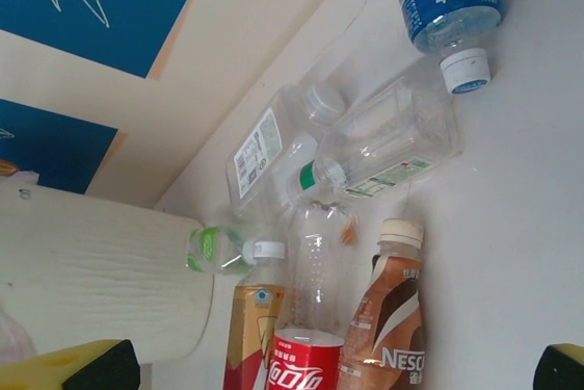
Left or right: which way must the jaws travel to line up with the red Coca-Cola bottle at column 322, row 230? left
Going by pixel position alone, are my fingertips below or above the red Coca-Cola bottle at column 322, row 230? below
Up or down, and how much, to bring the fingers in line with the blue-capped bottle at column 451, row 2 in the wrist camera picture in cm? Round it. up by 8cm
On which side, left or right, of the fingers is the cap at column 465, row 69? right
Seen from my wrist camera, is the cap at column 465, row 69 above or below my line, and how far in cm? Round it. up by 4cm
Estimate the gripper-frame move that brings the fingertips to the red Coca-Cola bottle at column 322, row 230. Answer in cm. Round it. left by 1cm / down by 10cm / forward by 25cm
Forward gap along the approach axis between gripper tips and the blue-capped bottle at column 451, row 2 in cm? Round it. 23cm
